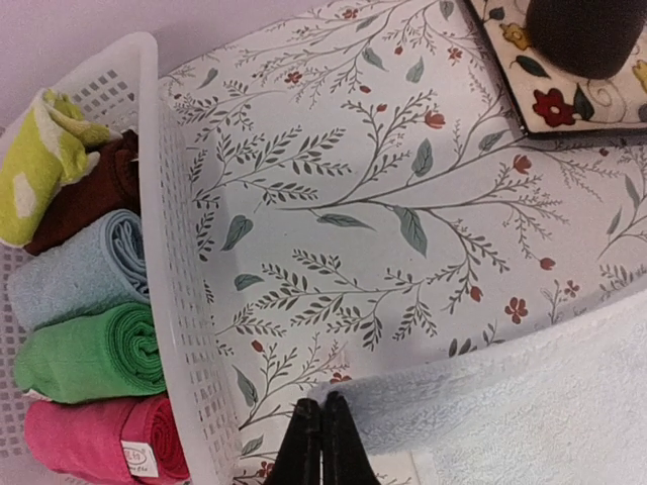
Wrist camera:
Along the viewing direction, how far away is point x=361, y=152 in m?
0.250 m
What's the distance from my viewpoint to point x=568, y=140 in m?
0.214 m
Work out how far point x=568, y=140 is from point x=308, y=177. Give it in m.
0.208 m
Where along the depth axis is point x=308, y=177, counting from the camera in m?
0.255 m
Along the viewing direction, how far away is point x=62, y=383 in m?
0.190 m
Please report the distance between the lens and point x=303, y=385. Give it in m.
0.222 m
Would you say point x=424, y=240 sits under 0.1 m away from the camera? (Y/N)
N
